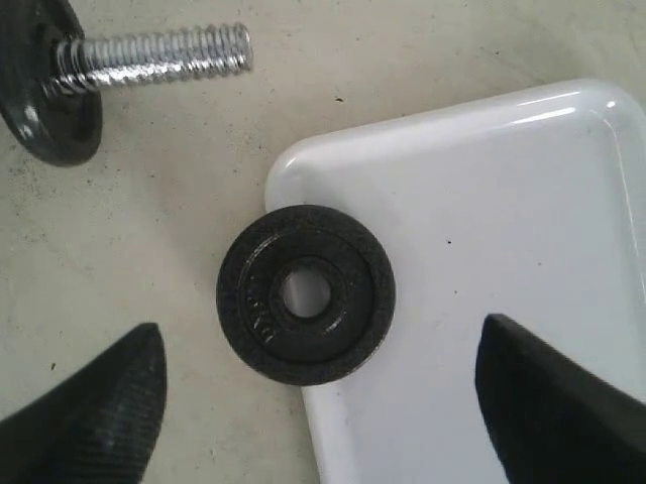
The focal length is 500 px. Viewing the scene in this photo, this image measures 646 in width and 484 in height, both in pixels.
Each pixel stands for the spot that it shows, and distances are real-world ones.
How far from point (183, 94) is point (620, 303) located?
0.258 m

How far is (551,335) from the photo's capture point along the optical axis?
0.264 m

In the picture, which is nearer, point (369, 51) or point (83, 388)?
point (83, 388)

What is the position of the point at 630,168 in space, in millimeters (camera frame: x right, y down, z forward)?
(158, -27, 257)

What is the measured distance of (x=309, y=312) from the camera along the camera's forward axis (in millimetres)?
261

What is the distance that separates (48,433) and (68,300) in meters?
0.233

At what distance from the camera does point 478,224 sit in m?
0.265

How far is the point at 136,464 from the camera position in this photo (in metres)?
0.104

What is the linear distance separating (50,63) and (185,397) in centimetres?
18.9

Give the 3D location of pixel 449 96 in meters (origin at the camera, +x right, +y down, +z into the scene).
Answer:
(0.068, -0.067, 0.266)

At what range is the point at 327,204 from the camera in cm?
27.0

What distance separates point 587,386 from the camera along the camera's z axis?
8.4 centimetres

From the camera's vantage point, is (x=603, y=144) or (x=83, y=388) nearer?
(x=83, y=388)

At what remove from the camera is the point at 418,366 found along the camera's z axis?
10.60 inches

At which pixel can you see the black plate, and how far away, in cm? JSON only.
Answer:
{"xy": [305, 294], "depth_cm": 25.9}

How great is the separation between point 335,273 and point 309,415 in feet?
0.273

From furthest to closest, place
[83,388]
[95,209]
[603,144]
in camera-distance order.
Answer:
1. [95,209]
2. [603,144]
3. [83,388]

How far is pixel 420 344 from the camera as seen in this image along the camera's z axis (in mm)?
269
